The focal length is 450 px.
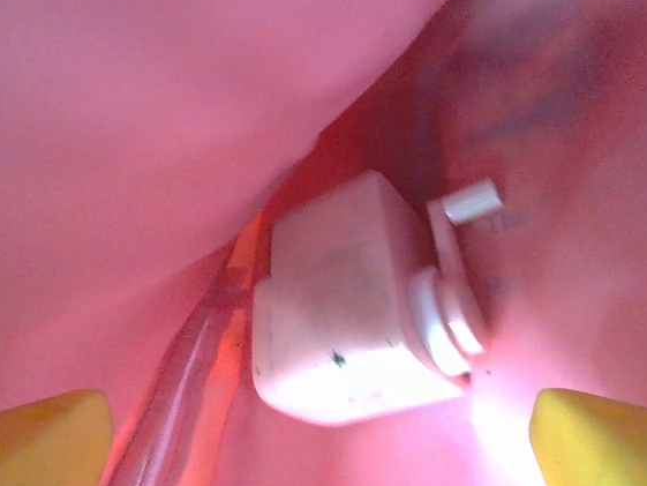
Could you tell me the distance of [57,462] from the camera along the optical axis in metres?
0.075

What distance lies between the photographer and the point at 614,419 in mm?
75

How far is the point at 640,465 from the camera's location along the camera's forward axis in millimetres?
65

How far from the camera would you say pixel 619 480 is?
69mm

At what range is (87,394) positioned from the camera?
3.40 inches

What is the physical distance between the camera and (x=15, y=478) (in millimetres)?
66

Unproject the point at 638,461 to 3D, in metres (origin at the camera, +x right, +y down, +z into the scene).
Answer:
(0.045, 0.031, 0.065)

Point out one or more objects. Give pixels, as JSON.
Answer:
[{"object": "white box", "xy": [340, 311]}]

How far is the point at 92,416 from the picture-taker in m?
0.086

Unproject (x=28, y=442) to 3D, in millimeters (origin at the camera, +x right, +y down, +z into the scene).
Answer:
(-46, 31, 69)

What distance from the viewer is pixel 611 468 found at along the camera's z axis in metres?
0.071
